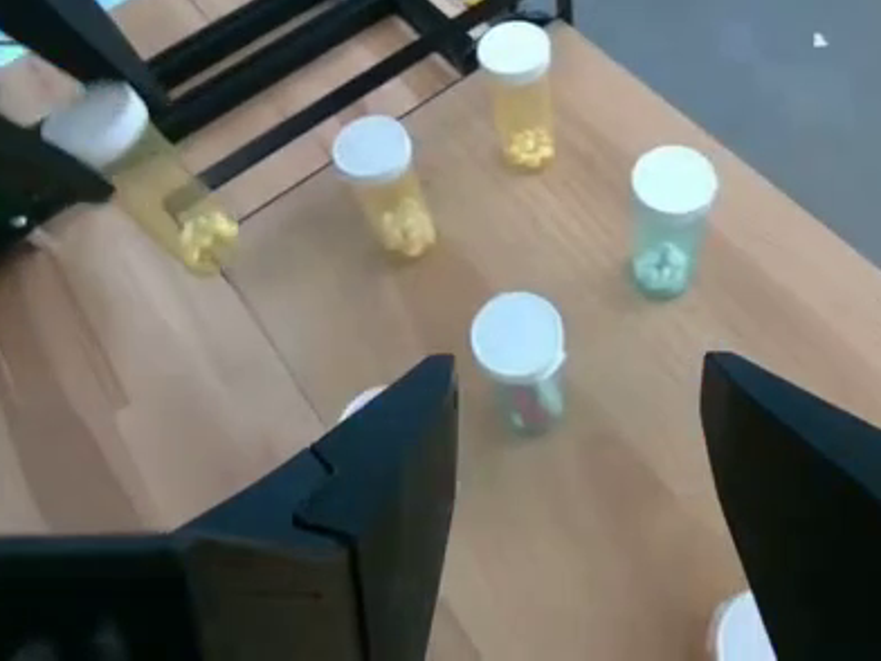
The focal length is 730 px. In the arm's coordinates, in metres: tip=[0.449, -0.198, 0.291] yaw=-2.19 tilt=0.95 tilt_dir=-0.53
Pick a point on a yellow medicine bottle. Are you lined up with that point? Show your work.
Yellow medicine bottle: pixel (100, 131)
Where the gripper would land if lowered vertically: (612, 567)
Offset right in the image ≈ -0.127 m
Offset up in the image ≈ 0.088 m
Image right, in the arm's axes = (cos(yaw), sin(yaw)) = (cos(-2.19), sin(-2.19)) = (-0.580, -0.814)
Image up, in the arm's axes = (-sin(yaw), cos(yaw)) = (0.814, -0.580)
Move = offset right × image right + offset up × image up = -0.127 × (-0.580, -0.814) + 0.088 × (0.814, -0.580) = (0.145, 0.052) m
New position = tip + move = (0.449, -0.198) + (0.145, 0.052) = (0.594, -0.146) m
Length of the move = √(0.145² + 0.052²) = 0.154 m
Lined up (within 0.02 m)? 0.154 ≥ 0.02, so no
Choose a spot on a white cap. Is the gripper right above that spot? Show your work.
White cap: pixel (515, 46)
Where the gripper would land if lowered vertically: (612, 567)
Offset right in the image ≈ -0.022 m
Offset up in the image ≈ 0.166 m
Image right, in the arm's axes = (cos(yaw), sin(yaw)) = (cos(-2.19), sin(-2.19)) = (-0.580, -0.814)
Image up, in the arm's axes = (-sin(yaw), cos(yaw)) = (0.814, -0.580)
Move = offset right × image right + offset up × image up = -0.022 × (-0.580, -0.814) + 0.166 × (0.814, -0.580) = (0.148, -0.078) m
New position = tip + move = (0.449, -0.198) + (0.148, -0.078) = (0.597, -0.276) m
Length of the move = √(0.148² + (-0.078)²) = 0.167 m
Lined up (within 0.02 m)? 0.167 ≥ 0.02, so no
